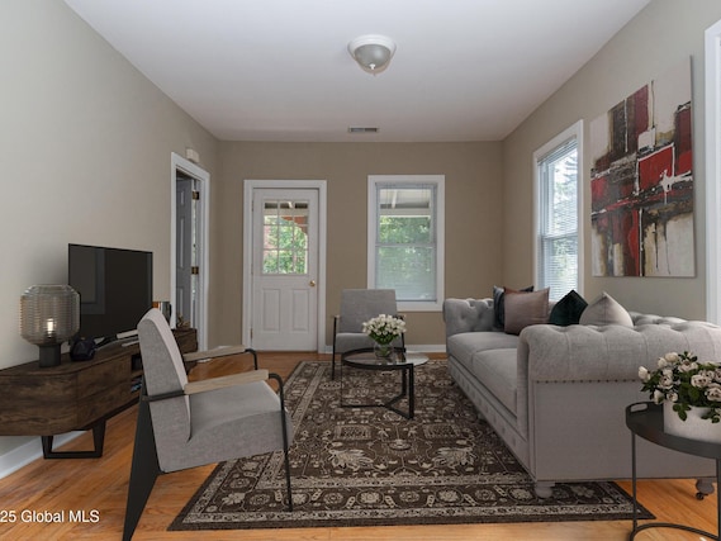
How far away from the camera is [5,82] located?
2.58 metres

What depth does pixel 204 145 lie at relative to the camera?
18.7ft

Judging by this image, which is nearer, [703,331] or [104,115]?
[703,331]

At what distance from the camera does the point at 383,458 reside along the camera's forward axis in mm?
2634

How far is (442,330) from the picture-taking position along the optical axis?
20.1ft

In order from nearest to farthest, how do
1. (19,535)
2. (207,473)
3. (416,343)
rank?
(19,535) < (207,473) < (416,343)

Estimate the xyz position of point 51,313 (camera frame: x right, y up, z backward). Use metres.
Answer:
(-1.67, -0.23, -2.55)

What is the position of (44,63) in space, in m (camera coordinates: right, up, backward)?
(-1.93, 1.26, -2.89)

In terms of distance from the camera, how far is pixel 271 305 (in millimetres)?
6248

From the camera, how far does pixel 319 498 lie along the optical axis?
2183 millimetres

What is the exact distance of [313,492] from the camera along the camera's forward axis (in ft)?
7.36

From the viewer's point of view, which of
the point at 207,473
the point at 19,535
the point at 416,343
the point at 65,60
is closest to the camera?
the point at 19,535

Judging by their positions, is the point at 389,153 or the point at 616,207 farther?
the point at 389,153

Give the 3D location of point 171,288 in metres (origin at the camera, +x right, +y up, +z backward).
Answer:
(-1.87, -0.18, -4.66)

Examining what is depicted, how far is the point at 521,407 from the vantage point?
2.16m

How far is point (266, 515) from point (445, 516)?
2.57ft

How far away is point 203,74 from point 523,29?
269 centimetres

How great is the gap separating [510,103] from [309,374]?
11.4ft

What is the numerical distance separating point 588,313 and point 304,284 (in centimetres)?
414

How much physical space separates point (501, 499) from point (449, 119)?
165 inches

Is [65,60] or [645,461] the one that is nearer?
[645,461]

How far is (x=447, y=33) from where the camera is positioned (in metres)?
3.35

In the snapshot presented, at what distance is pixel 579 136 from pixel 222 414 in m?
3.51
